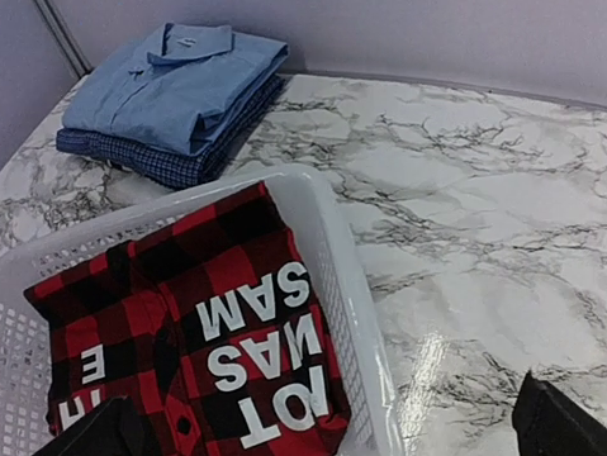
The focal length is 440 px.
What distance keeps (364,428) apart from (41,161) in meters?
0.661

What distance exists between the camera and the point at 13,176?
638 millimetres

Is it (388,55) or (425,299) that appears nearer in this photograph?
(425,299)

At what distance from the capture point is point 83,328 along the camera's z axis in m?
0.380

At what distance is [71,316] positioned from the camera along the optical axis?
1.251 ft

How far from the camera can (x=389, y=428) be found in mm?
217

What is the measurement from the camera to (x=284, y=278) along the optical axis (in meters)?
0.352

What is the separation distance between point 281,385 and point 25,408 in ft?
0.813

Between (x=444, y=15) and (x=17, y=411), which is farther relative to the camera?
(x=444, y=15)

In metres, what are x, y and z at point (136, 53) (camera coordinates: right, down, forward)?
(-0.242, -0.247, 0.562)

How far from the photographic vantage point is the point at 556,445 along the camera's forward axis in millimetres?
73

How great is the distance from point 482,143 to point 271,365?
0.325 m

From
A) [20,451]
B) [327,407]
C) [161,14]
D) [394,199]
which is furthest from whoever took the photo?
[161,14]

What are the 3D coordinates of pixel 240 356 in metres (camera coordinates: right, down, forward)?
(-0.050, 0.100, 0.330)

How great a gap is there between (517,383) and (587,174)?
24.3 cm

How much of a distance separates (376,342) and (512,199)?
245 mm

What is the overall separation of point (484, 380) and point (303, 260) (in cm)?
18.0

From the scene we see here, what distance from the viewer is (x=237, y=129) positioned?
525mm

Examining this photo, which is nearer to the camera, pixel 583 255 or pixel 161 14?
pixel 583 255

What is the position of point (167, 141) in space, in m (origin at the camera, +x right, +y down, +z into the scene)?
(-0.148, -0.093, 0.453)

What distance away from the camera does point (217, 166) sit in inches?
19.92

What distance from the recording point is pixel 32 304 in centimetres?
37.3

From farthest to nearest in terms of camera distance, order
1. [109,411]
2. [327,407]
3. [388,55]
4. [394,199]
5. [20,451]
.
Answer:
[388,55] → [394,199] → [20,451] → [327,407] → [109,411]
